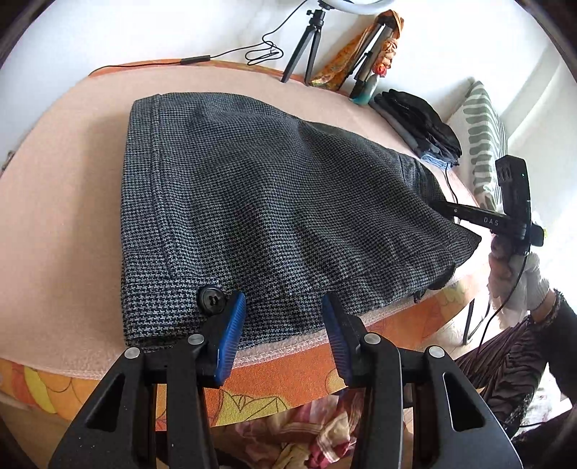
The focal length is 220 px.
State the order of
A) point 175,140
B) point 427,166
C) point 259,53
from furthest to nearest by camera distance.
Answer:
point 427,166, point 259,53, point 175,140

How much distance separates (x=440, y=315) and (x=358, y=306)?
0.154 meters

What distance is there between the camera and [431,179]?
28.4 centimetres

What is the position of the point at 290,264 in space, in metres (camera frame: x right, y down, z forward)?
(0.003, 0.015, 0.134)

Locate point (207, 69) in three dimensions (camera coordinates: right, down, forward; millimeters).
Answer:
(-158, -345, 328)

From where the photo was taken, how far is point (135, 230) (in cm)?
11.1

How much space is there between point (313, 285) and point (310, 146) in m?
0.147

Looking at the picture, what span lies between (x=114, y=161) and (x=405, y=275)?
0.273 m

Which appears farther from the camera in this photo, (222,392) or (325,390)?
(325,390)

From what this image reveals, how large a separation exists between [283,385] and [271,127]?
222mm

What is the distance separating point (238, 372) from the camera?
0.112 metres

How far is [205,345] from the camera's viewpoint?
0.072 metres

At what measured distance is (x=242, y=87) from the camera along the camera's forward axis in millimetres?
313

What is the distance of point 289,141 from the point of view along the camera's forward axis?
0.668ft

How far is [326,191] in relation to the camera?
0.185 meters

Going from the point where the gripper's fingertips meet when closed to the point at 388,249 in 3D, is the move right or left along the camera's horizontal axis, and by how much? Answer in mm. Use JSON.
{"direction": "right", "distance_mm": 80}

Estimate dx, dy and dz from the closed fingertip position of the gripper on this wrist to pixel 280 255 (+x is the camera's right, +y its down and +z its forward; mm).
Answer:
(-3, -25, 4)

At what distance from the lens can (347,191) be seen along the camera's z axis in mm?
191

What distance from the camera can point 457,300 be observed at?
0.230 meters

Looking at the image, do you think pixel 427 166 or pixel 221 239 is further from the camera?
pixel 427 166

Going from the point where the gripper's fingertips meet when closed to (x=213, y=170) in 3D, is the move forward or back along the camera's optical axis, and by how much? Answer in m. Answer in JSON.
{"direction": "forward", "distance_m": 0.031}

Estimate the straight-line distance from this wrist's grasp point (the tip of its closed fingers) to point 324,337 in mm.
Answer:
45

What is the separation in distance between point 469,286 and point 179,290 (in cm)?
39.2

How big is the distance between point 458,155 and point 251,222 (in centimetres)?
67.0

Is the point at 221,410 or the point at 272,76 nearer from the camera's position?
the point at 221,410

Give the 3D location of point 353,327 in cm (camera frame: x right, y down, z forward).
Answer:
(2.8, 3.6, 8.4)

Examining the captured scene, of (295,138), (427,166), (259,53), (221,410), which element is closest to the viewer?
(221,410)
